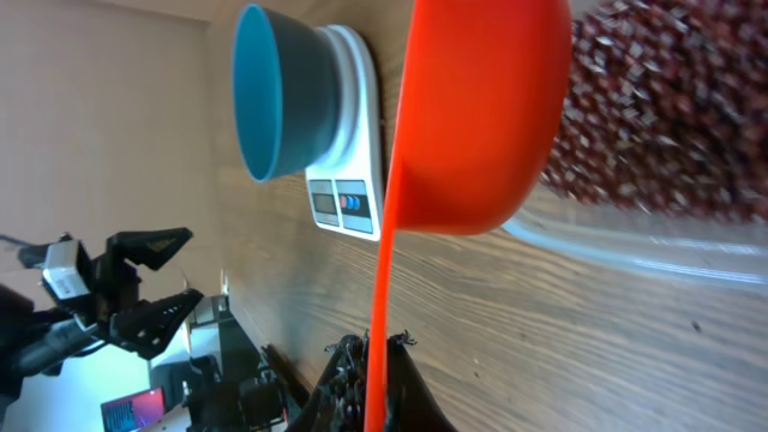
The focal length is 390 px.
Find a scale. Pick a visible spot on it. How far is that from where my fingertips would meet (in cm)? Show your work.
Where the fingertips would meet: at (379, 357), depth ≈ 9.5 cm
Scale: at (345, 190), depth ≈ 41.5 cm
Ahead = object depth − fingertip depth = 41.5 − 9.5 = 32.0 cm
Right of the fingertips ≈ -3.8 cm
Down from the fingertips ≈ -6.0 cm
Total distance = √(ahead² + right² + down²) = √(32.0² + (-3.8)² + (-6.0)²) = 32.8 cm
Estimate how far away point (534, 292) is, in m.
0.252
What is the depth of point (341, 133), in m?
0.373
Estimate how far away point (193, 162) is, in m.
1.070
